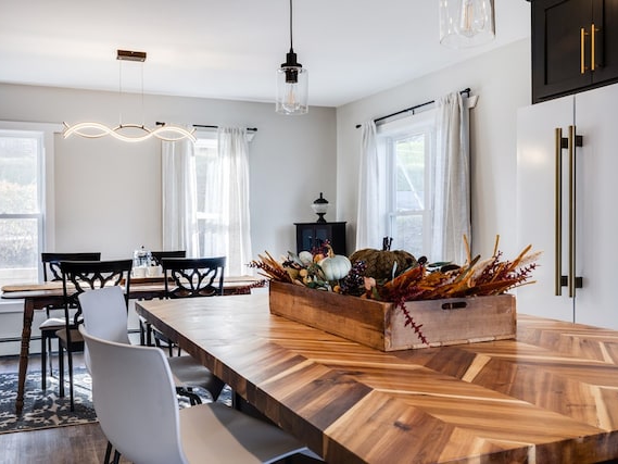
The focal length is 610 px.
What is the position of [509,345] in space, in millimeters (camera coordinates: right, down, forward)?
(465, 262, 1415)

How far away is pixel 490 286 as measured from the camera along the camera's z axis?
1.49m

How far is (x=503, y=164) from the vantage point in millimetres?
4394

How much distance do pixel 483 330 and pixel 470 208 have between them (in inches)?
132

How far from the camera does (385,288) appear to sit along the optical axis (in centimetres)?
141

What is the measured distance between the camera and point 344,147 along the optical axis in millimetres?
6541

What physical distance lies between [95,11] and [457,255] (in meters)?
2.98

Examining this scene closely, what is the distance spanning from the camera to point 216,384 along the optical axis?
7.32 ft

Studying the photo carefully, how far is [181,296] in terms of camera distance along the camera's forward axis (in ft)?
12.8

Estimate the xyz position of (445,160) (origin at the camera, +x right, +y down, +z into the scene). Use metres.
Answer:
(1.06, -0.56, 4.74)

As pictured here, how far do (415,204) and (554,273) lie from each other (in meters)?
2.55

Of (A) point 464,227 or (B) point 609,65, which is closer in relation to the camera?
(B) point 609,65

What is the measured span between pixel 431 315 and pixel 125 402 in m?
0.70

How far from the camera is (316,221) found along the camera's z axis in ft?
21.7

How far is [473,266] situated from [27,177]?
16.3ft

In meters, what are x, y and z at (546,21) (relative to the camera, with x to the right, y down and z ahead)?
(1.24, -1.10, 3.19)

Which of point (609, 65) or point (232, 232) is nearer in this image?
point (609, 65)

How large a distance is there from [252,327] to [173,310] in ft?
1.72

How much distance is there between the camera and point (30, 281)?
5439 mm

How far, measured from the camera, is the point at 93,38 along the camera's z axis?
409 cm

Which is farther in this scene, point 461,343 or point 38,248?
point 38,248

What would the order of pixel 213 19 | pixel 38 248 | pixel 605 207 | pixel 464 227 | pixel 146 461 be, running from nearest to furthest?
pixel 146 461 < pixel 605 207 < pixel 213 19 < pixel 464 227 < pixel 38 248

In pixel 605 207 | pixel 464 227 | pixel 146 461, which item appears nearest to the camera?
pixel 146 461
